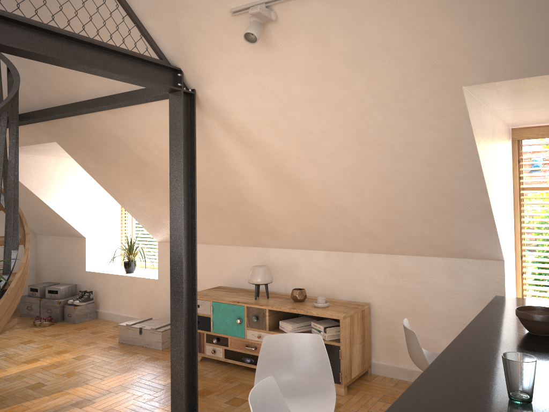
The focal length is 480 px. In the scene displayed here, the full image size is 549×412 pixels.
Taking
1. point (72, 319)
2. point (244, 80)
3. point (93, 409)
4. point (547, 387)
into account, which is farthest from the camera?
point (72, 319)

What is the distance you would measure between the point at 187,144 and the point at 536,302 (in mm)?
2530

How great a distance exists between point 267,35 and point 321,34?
34cm

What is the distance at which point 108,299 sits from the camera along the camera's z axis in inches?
251

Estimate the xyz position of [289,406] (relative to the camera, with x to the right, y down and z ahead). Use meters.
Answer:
(0.07, 1.02, 2.20)

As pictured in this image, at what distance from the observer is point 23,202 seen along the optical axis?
645cm

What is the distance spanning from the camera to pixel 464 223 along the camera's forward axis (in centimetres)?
354

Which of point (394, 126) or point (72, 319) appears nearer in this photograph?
point (394, 126)

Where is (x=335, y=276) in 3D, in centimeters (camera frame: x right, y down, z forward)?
(58, 86, 452)

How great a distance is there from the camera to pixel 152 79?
3.17 metres

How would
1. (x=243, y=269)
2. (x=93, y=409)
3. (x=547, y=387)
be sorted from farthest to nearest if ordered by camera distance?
(x=243, y=269) > (x=93, y=409) > (x=547, y=387)

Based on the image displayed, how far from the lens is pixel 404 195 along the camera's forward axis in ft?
11.6

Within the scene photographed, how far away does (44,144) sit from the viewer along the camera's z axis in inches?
195

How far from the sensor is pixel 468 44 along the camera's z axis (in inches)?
95.5

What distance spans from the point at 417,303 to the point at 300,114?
2014mm

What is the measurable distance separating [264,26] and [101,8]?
1.16 m

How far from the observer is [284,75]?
3.02m

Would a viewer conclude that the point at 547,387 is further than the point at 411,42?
No

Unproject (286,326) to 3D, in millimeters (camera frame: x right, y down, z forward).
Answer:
(107, 1241, 4194)

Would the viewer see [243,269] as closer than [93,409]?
No

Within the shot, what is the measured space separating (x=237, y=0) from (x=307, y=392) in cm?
215

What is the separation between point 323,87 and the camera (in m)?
2.99

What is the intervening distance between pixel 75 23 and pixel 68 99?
959mm
